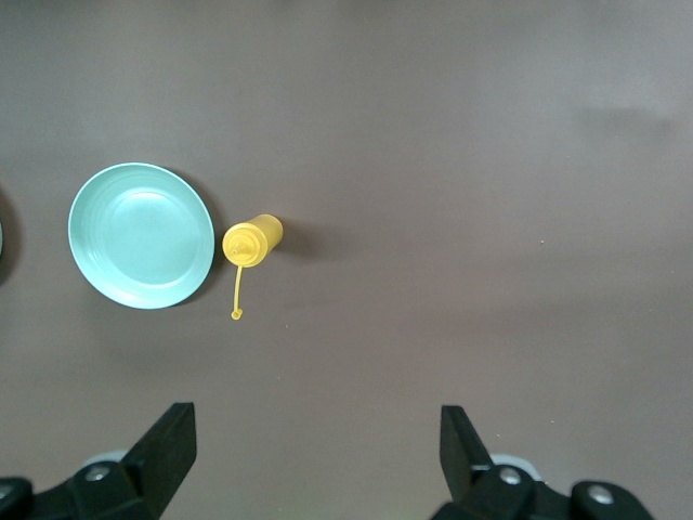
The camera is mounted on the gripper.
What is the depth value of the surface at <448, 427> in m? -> 0.135 meters
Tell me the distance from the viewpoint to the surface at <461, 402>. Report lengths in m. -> 0.633 meters
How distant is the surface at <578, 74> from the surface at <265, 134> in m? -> 0.417 meters
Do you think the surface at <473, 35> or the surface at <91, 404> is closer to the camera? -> the surface at <473, 35>
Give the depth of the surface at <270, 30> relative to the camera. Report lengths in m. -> 0.533 meters
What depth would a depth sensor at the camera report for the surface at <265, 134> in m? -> 0.558 meters
